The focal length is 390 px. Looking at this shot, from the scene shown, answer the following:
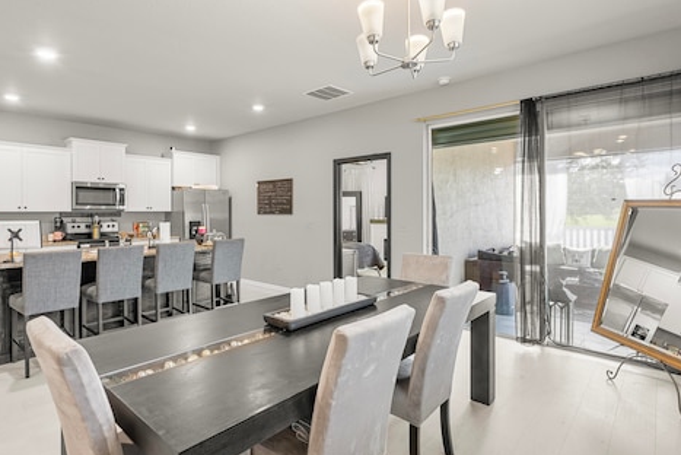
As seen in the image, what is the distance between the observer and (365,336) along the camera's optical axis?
128cm

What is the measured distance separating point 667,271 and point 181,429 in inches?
135

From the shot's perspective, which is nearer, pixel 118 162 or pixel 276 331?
pixel 276 331

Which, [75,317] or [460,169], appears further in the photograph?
[460,169]

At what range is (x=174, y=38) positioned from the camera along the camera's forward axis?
3016 mm

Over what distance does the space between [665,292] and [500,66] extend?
233 cm

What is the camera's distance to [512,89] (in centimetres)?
399

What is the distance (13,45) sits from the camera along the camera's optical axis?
298 centimetres

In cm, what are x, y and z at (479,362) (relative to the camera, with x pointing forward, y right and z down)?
(282, 94, 92)

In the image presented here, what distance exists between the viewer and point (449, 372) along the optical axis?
6.78ft

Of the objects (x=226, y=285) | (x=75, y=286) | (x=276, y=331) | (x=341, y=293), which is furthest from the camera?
(x=226, y=285)

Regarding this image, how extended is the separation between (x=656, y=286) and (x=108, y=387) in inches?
141

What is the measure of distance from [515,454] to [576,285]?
6.78 ft

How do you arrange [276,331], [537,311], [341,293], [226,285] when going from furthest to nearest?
[226,285], [537,311], [341,293], [276,331]

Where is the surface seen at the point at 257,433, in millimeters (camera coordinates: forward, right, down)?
(1157, -250, 605)

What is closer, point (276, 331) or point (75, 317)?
point (276, 331)

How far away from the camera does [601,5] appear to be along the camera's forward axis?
9.12ft

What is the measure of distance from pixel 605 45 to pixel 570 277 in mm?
2043

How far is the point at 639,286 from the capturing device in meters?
3.19

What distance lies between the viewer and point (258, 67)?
12.2ft

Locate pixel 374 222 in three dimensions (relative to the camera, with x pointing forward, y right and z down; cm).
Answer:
(713, 57, -10)

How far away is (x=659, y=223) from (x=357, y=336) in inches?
119

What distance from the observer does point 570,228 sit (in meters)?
3.77
